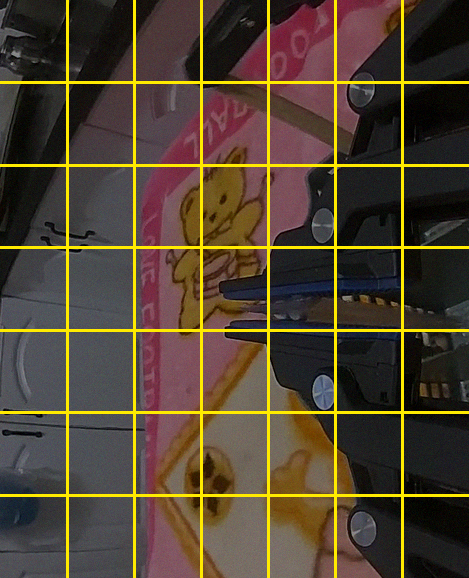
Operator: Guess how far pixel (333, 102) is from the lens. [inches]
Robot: 15.1 inches
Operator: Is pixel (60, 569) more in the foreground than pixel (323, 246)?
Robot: No
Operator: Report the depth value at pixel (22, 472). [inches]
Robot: 43.2 inches
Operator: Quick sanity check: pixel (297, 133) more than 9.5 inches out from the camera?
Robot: Yes
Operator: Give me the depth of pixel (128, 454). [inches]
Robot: 53.0 inches
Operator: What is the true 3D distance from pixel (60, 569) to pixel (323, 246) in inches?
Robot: 54.8 inches
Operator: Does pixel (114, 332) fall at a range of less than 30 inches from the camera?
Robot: No
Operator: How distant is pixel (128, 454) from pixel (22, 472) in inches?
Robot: 14.5 inches
